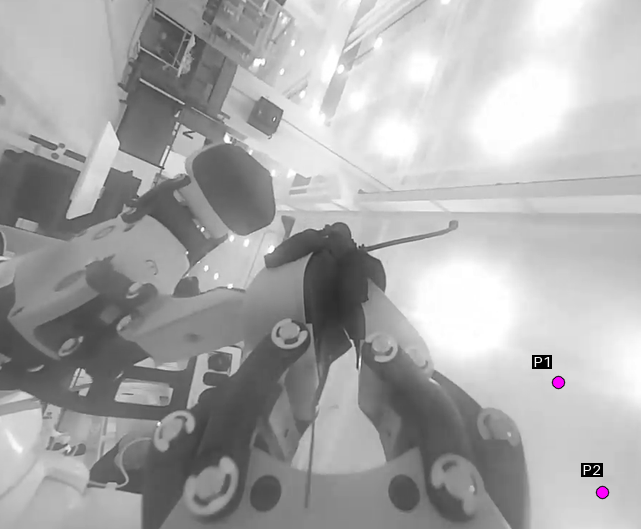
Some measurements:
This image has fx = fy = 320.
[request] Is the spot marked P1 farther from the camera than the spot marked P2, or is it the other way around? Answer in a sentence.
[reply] Ranking the spot marked P1 and the spot marked P2 by depth, the farther comes out as the spot marked P1.
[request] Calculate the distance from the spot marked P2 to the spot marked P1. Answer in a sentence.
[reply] A straight line from the spot marked P2 to the spot marked P1 would be 0.64 meters long.
